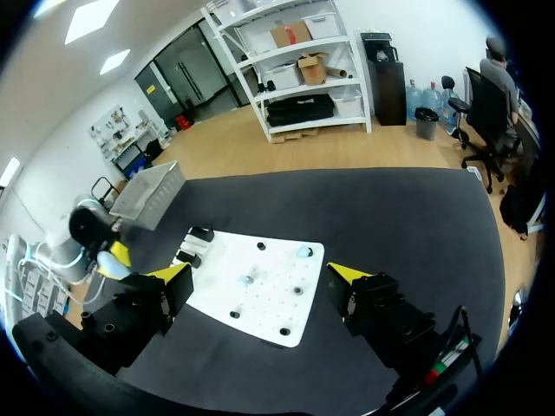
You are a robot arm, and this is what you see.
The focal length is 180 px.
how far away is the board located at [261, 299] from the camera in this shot 9.6 in.
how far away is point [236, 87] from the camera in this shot 127.2 in.
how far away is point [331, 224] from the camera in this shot 11.3 in.
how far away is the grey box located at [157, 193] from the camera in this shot 19.1 in.
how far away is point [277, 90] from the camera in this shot 61.1 in.
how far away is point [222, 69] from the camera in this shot 114.6 in.
